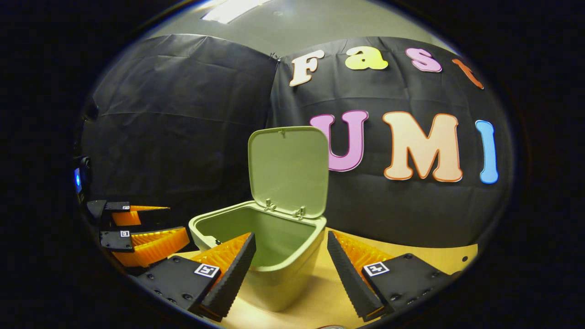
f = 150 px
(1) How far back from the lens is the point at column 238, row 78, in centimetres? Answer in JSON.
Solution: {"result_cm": 71}
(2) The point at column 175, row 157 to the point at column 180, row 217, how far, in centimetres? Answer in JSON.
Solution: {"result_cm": 41}
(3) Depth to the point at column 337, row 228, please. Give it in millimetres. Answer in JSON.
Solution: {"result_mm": 647}
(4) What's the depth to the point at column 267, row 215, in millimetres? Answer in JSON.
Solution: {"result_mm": 320}
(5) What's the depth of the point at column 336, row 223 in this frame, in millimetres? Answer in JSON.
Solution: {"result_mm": 649}
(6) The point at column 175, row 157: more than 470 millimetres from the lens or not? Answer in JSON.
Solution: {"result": true}
